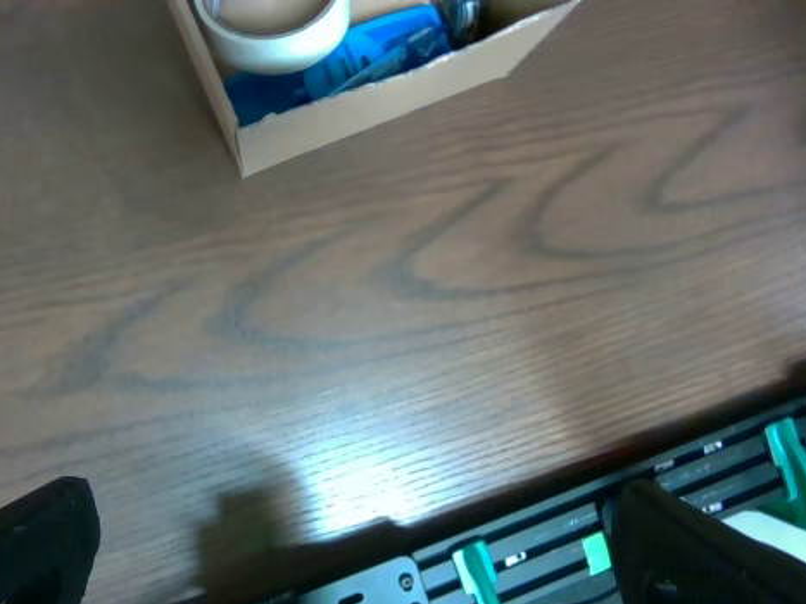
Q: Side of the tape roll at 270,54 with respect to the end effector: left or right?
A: left
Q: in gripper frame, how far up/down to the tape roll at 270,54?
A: up 0.065 meters
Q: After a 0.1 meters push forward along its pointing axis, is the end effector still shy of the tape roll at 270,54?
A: yes
